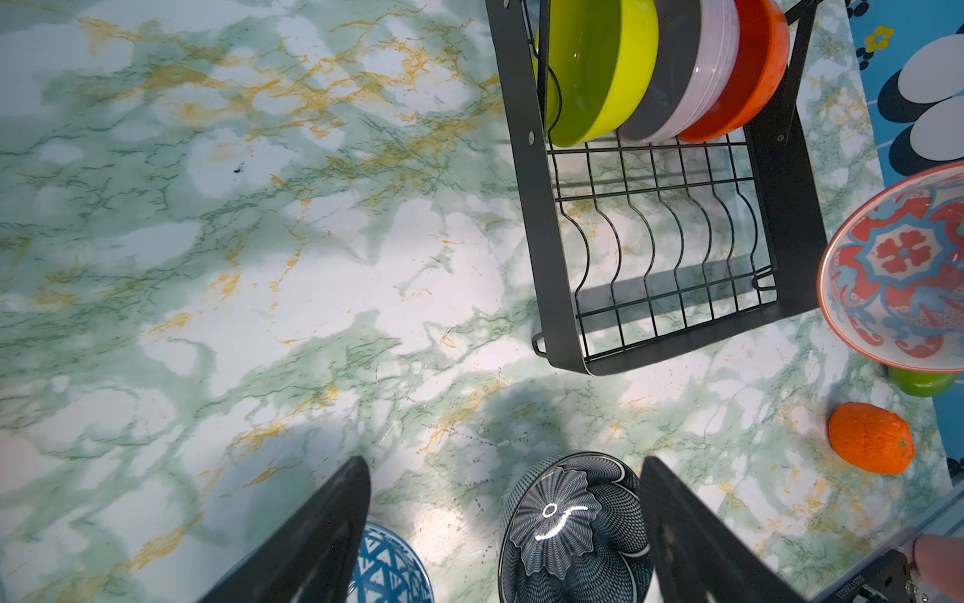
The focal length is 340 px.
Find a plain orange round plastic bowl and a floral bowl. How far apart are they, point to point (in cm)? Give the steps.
Plain orange round plastic bowl: at (764, 32), depth ≈ 24.7 cm
Floral bowl: at (891, 267), depth ≈ 23.5 cm
Offset in the image plane ≈ 18.1 cm
Depth offset = 24.7 − 23.5 = 1.2 cm
Total distance = √(offset in the image plane² + depth offset²) = √(18.1² + 1.2²) = 18.1 cm
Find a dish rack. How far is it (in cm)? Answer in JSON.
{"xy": [684, 229], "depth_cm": 35.0}
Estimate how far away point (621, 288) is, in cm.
31.7
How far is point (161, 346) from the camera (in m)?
0.203
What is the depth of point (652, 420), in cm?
31.5
